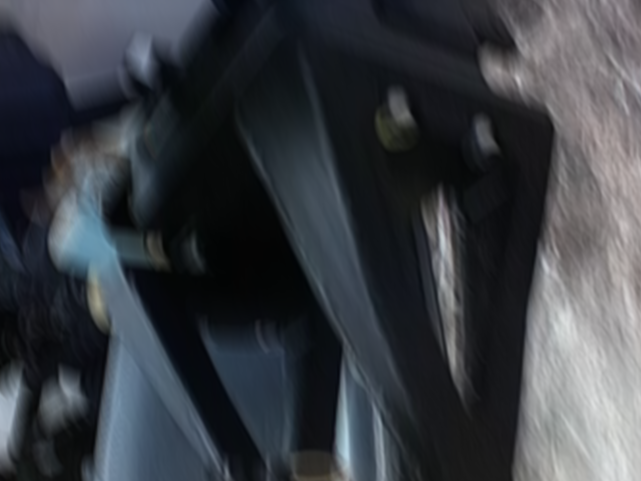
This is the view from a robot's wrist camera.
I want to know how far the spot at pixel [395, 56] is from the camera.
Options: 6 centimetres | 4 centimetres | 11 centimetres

11 centimetres

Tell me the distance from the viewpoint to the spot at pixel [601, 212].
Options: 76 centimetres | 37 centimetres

37 centimetres

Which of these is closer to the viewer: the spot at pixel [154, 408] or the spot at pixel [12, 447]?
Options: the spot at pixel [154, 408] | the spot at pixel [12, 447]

the spot at pixel [154, 408]

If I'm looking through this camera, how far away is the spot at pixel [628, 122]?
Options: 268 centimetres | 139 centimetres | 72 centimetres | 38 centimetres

38 centimetres

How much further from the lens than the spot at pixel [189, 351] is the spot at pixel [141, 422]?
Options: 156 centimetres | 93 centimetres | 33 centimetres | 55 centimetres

55 centimetres

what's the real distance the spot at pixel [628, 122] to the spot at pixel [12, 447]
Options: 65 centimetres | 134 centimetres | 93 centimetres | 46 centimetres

93 centimetres

